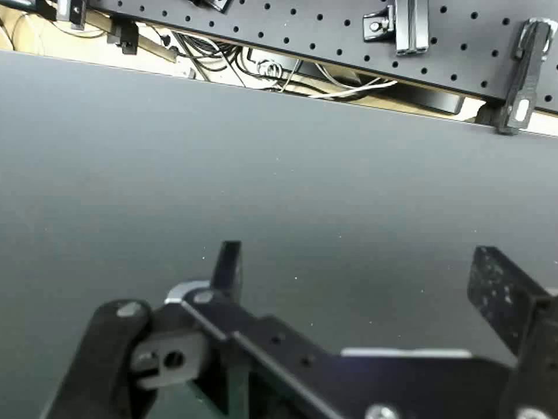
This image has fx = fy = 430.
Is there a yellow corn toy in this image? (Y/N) N
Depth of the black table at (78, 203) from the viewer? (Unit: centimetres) The black table at (78, 203) lies at roughly 57.8 centimeters from the camera.
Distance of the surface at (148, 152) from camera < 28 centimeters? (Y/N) N
